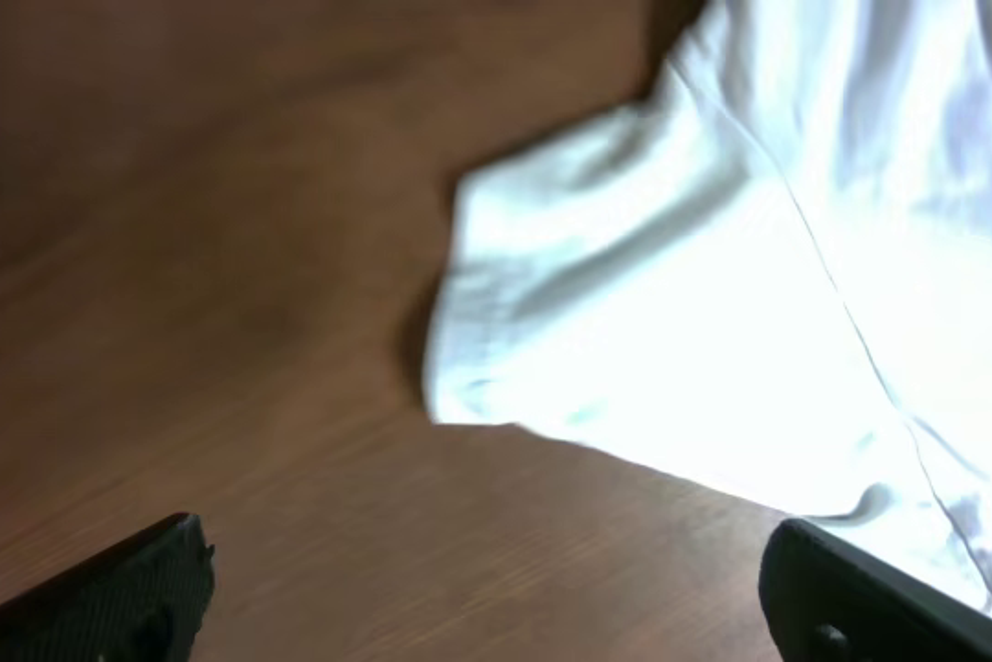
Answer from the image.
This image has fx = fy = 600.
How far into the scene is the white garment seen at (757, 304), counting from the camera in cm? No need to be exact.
It's about 21 cm away.
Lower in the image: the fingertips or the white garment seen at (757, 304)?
The fingertips are lower in the image.
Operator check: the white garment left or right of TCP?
That's right.
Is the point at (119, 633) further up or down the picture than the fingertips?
The point at (119, 633) is further down in the picture.
